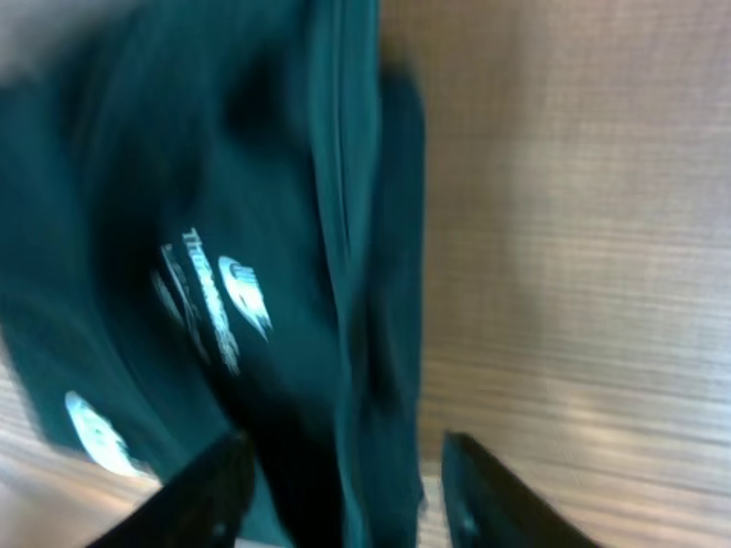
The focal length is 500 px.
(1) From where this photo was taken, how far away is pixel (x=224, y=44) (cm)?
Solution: 13.1
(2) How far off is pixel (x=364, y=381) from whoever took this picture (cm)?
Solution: 14.2
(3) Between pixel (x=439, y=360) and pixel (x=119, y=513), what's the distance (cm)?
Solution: 21.6
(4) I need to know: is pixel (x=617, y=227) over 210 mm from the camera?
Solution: No
